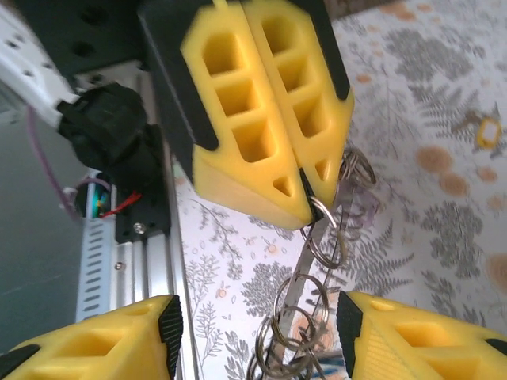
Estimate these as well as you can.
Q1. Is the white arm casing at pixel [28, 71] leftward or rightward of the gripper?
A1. Left

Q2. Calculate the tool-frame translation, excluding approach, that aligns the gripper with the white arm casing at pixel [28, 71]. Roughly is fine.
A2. Left: 9 inches and up: 2 inches

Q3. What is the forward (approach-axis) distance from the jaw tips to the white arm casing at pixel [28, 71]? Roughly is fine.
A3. 10 inches

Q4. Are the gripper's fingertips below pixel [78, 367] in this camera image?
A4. No

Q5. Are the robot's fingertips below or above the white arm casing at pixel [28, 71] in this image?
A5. Below

